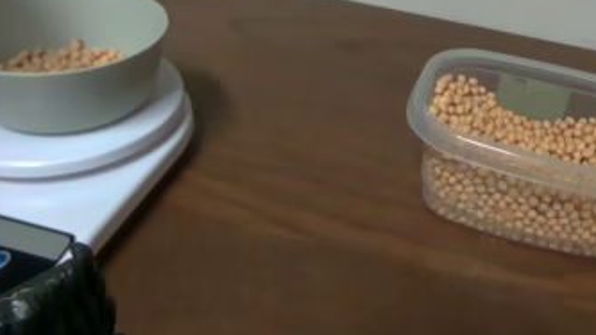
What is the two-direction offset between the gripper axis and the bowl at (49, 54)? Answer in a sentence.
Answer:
Aligning the claw with the bowl at (49, 54) in the tool frame takes 21.2 centimeters left and 5.3 centimeters down.
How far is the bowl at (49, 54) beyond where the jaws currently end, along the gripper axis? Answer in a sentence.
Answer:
The forward offset of the bowl at (49, 54) from the gripper's fingertips along the gripper's pointing direction is 26.5 centimeters.
